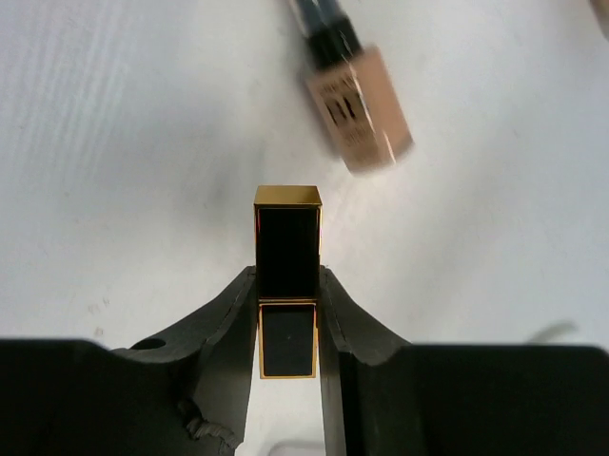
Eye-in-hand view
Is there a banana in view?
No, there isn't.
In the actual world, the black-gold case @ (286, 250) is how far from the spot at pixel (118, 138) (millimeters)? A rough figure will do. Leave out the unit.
116
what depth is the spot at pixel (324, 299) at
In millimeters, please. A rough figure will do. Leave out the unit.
107
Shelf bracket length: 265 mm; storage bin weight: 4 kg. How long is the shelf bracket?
265 mm
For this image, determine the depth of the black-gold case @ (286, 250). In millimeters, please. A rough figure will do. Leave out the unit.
127
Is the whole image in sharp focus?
No, the bottle and the background are blurry.
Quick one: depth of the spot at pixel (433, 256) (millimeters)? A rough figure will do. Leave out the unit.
267
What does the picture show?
Dark gripper fingers hold a shiny black and gold rectangular item above a white surface, with a blurry beige bottle lying nearby.
